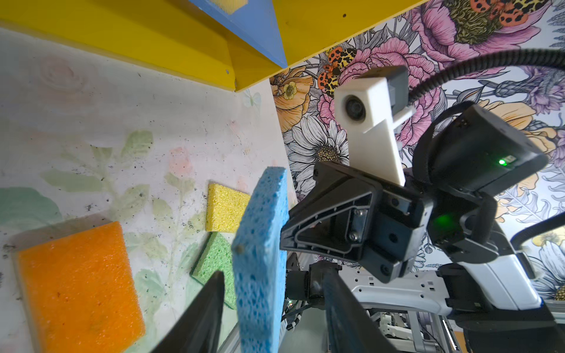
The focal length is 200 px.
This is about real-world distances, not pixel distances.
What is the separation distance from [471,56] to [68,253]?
0.885 meters

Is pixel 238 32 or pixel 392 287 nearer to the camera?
pixel 238 32

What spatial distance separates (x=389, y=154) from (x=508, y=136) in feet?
0.277

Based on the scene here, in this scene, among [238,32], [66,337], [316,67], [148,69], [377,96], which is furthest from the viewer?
[316,67]

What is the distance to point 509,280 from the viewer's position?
269 millimetres

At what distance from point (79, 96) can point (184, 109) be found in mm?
140

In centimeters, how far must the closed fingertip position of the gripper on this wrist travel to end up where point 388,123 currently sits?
12.4

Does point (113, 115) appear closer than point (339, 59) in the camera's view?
Yes

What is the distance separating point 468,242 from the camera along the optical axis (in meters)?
0.194

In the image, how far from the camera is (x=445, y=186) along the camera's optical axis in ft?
0.592

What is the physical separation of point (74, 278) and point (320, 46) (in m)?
0.466

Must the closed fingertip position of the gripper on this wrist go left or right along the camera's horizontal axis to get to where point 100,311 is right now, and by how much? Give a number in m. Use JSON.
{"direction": "left", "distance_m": 0.160}

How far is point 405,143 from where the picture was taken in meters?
0.639

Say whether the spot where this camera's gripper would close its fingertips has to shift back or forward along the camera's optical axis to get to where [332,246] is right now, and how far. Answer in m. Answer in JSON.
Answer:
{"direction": "forward", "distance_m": 0.066}

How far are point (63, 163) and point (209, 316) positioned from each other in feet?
0.736

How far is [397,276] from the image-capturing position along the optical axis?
6.09 inches

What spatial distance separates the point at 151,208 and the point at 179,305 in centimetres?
12.9

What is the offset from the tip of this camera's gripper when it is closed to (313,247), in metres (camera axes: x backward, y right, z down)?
(-0.060, 0.030, 0.005)

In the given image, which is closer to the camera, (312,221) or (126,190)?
(312,221)

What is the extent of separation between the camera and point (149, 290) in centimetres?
23.8

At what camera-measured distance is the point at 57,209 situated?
18.4 cm

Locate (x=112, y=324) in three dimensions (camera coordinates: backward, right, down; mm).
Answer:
(-188, -154, 137)

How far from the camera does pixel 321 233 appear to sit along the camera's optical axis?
171mm

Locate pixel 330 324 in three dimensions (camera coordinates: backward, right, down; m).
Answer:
(-0.091, 0.025, 0.066)

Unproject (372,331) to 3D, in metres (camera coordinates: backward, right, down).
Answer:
(-0.061, 0.030, 0.046)

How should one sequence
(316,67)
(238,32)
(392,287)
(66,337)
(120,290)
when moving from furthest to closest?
(316,67) > (392,287) > (238,32) > (120,290) > (66,337)

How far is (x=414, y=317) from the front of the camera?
74.7cm
